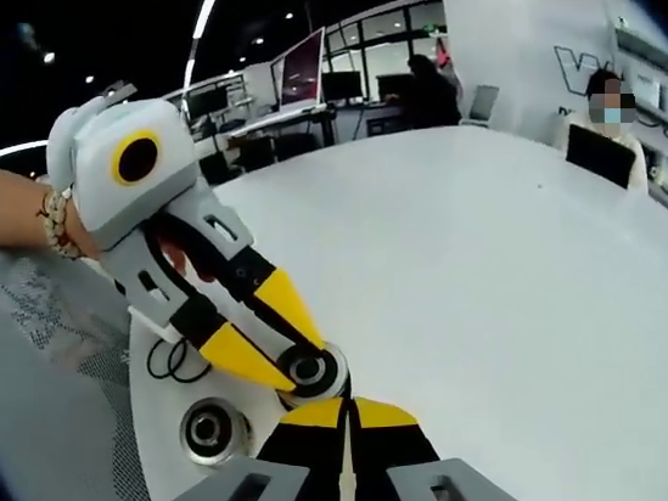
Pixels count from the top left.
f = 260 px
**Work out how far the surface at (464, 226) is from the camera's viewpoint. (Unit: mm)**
249 mm

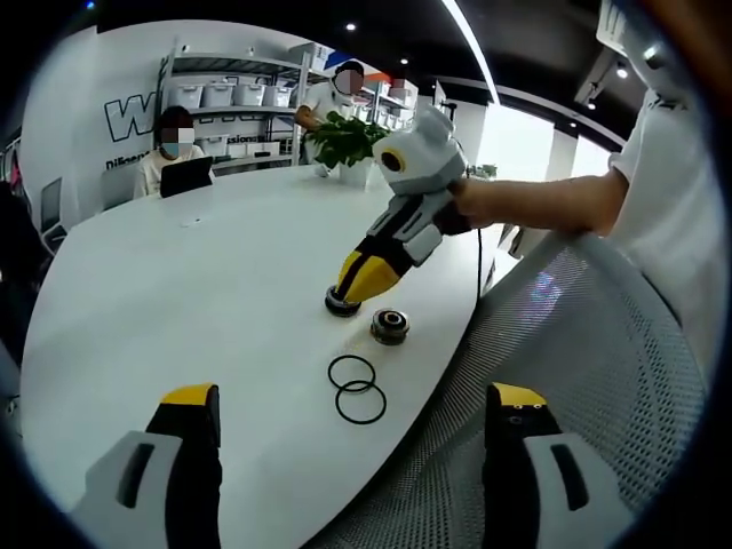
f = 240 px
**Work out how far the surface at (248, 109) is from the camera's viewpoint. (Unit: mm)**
1676 mm

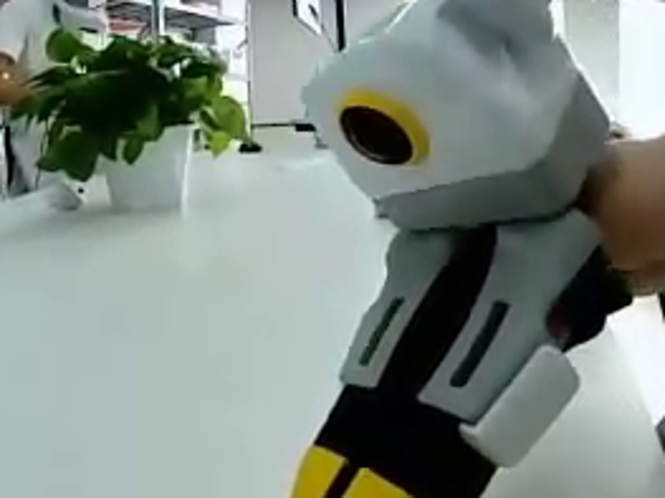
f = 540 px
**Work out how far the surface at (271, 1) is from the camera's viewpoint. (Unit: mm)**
5645 mm

